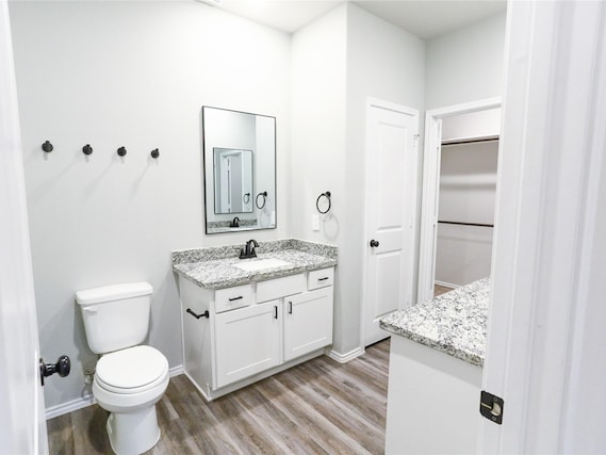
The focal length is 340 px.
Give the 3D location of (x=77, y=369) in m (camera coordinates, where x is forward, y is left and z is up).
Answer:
(2.07, 1.43, -0.89)

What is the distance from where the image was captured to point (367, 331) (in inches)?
117

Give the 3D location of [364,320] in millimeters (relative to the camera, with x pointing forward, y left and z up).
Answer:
(2913, -526, -795)

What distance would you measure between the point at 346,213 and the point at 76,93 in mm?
1967

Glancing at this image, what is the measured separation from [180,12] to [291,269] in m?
1.95

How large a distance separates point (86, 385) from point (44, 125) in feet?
5.31

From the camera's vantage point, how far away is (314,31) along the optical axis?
8.97 ft

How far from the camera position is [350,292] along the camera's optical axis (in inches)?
110

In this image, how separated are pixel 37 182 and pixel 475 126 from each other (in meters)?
4.42

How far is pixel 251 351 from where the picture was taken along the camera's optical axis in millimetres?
2272

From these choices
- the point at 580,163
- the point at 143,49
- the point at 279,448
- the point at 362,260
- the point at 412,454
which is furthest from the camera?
the point at 362,260

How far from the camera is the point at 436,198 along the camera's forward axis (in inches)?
132

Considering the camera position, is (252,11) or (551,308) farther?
(252,11)

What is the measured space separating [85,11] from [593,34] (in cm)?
247

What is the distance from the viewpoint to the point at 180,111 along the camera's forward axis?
2367 millimetres

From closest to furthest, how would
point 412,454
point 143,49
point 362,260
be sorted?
point 412,454 < point 143,49 < point 362,260

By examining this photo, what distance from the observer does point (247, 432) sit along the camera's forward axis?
1914 mm

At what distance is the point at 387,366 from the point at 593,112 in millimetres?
2500

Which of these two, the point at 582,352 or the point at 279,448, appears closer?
the point at 582,352

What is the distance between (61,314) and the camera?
2.00 metres

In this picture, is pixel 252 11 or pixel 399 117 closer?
pixel 252 11

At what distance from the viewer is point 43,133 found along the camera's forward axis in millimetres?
1873

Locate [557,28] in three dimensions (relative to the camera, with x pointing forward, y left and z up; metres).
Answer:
(0.53, -0.39, 0.30)
